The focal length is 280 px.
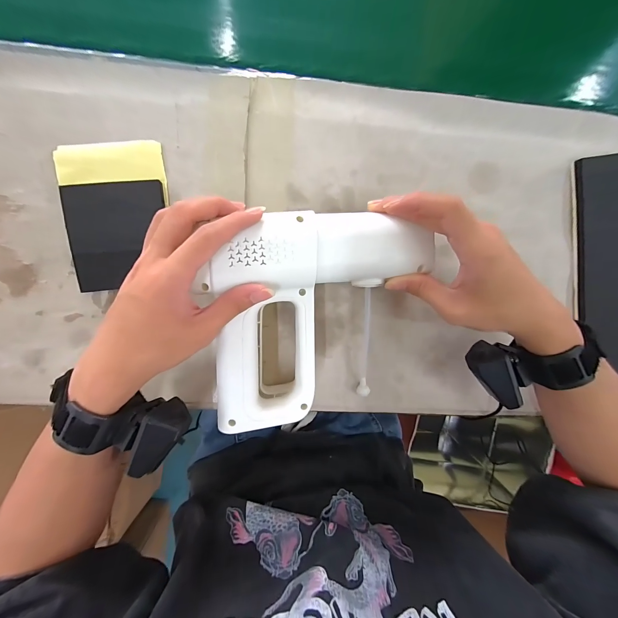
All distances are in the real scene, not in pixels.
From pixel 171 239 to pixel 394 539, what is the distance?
1.322 ft

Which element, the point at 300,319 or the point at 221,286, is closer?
the point at 221,286

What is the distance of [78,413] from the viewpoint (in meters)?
0.20

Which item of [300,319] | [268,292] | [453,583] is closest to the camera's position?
[268,292]

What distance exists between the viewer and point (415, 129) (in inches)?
11.43

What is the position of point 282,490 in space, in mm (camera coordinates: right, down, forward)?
(-34, 235, 364)

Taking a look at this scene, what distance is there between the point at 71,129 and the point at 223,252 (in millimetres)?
219

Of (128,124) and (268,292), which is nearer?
(268,292)

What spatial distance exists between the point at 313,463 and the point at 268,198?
1.092ft

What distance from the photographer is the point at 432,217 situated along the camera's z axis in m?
0.21

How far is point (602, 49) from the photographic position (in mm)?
1044

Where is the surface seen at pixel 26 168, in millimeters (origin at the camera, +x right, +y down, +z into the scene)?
(-269, -134, 269)

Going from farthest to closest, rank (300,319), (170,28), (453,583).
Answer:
1. (170,28)
2. (453,583)
3. (300,319)

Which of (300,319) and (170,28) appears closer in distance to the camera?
(300,319)

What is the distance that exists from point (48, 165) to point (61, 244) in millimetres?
76

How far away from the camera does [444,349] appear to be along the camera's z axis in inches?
12.66

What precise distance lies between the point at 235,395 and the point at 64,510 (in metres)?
0.16

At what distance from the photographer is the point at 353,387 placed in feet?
1.03

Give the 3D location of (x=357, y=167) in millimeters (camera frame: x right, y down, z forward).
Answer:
(50, -145, 289)

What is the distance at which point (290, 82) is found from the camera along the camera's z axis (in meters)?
0.28

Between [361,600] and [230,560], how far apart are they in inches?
5.45

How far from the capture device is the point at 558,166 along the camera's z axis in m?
0.30

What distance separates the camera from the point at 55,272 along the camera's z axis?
0.919 ft
